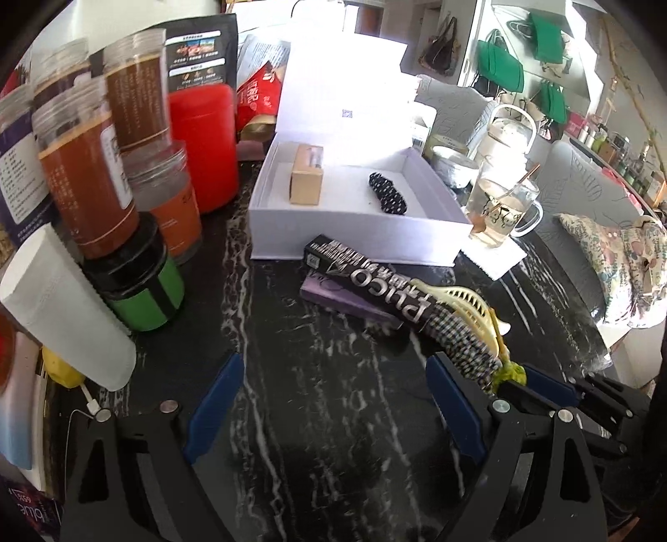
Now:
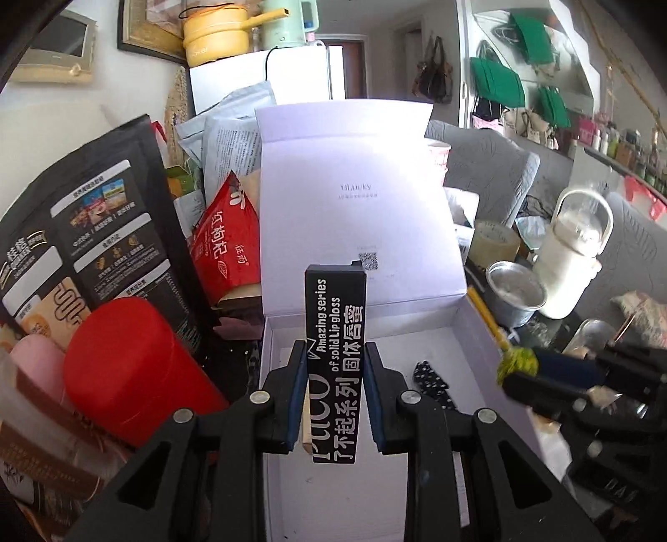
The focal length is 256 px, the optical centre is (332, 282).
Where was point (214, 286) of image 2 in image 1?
[244, 117]
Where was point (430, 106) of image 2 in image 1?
[404, 45]
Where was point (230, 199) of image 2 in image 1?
[264, 76]
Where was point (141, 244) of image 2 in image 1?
[214, 73]
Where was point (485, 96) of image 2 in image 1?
[484, 75]
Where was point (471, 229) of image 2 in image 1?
[427, 130]
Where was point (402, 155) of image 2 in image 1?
[380, 70]
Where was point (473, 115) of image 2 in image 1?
[470, 89]
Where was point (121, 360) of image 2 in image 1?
[209, 91]
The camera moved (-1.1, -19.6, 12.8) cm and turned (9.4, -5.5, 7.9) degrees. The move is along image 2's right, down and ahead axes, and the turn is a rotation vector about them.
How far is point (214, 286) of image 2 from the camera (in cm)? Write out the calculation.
Same point in image 1: (244, 117)
Lens distortion: too large to triangulate
Depth ≈ 26.2 cm
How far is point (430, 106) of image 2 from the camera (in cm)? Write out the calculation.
Same point in image 1: (404, 45)
Lens distortion: too large to triangulate
Depth ≈ 25.5 cm
